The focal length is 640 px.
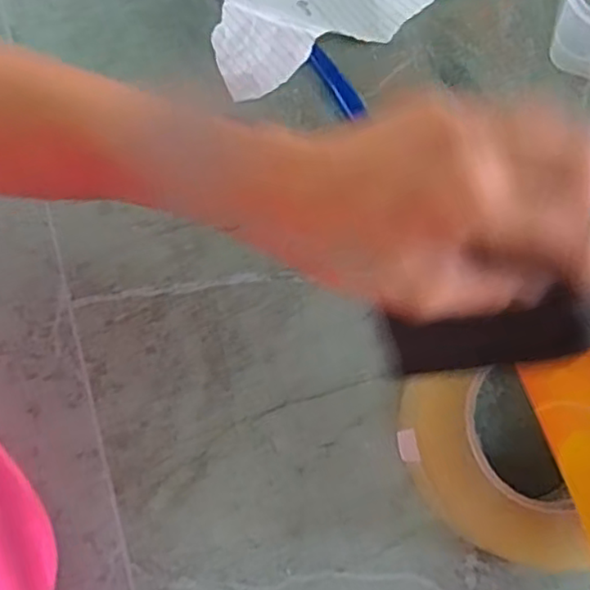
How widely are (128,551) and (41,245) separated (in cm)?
18.3

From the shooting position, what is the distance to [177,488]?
1.180 ft

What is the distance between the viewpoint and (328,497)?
0.36 m

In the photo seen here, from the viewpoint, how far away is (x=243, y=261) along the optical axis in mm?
392

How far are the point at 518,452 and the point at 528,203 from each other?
21.2 centimetres

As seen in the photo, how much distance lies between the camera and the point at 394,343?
0.31 metres

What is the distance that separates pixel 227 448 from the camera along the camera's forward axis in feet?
1.20

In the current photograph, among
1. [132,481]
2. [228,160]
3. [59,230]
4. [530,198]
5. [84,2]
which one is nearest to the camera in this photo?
[530,198]

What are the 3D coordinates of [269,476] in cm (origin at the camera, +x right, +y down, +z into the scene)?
(-1.3, 9.8, 36.1)

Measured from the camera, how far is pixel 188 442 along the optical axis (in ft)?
1.20

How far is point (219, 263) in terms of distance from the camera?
0.39 metres

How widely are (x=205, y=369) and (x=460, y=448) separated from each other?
0.15 metres

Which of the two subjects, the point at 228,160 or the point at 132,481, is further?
the point at 132,481

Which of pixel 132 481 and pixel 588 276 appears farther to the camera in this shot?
pixel 132 481

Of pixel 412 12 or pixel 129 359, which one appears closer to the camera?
pixel 129 359

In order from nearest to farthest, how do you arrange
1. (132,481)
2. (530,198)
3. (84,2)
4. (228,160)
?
(530,198), (228,160), (132,481), (84,2)

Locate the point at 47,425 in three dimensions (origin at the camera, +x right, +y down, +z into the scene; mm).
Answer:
(-137, 71, 370)

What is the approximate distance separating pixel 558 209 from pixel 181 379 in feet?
0.80

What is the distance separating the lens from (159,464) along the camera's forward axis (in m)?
0.36

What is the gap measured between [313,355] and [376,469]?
71mm

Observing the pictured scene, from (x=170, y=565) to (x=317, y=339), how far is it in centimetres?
14.1

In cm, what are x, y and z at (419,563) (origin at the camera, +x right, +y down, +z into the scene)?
(6.6, 14.0, 35.1)

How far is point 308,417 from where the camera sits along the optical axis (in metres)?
0.37
